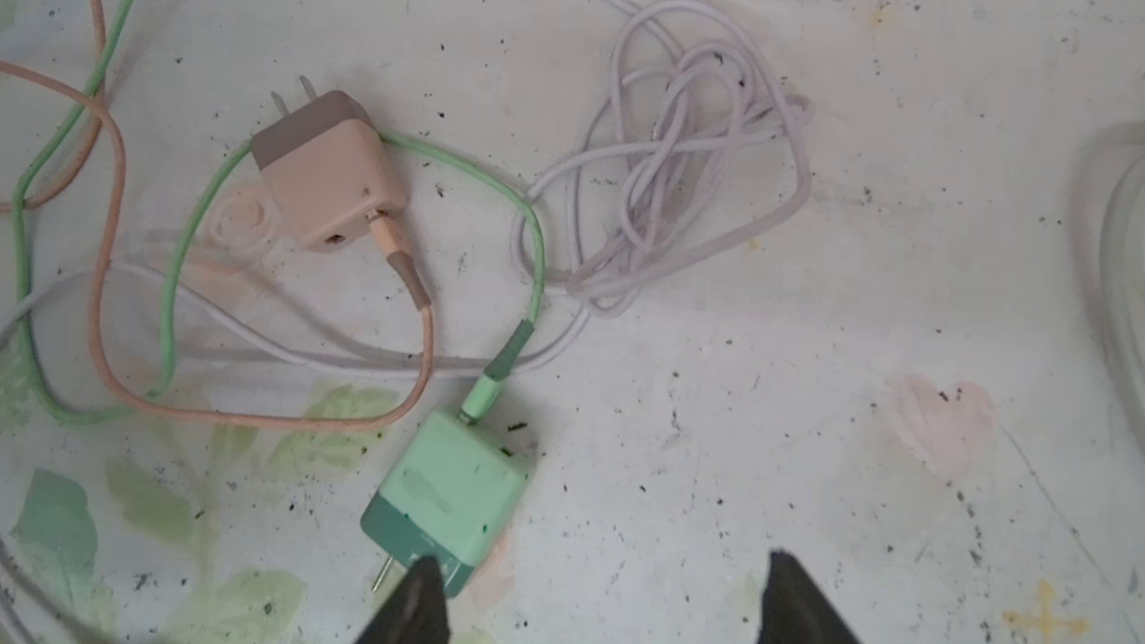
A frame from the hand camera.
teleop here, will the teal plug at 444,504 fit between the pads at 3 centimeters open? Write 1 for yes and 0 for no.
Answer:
0
